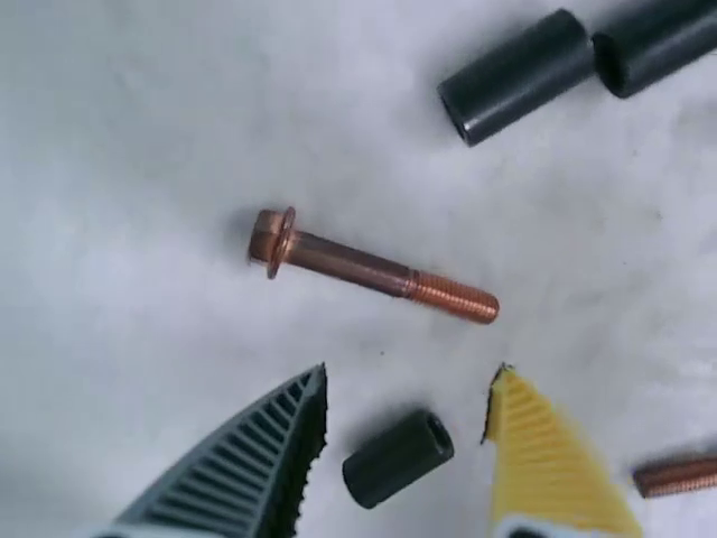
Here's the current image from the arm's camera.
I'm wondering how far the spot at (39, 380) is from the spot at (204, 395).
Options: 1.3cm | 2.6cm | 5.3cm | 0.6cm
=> 5.3cm
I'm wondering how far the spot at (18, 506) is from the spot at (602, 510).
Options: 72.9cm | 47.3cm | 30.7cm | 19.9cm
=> 19.9cm
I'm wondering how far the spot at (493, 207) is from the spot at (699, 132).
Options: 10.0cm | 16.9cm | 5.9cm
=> 5.9cm
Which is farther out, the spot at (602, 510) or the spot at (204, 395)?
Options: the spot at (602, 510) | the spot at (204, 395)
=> the spot at (204, 395)
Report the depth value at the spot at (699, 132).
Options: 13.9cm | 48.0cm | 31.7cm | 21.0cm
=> 13.9cm
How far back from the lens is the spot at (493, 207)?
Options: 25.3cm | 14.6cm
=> 14.6cm
